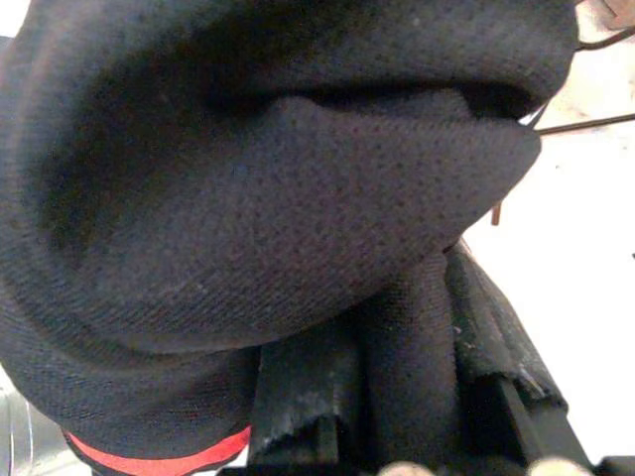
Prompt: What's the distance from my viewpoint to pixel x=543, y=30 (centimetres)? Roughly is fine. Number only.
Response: 6

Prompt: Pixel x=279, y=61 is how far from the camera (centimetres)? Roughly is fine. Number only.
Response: 5

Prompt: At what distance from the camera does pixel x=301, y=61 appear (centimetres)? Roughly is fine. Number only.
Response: 5

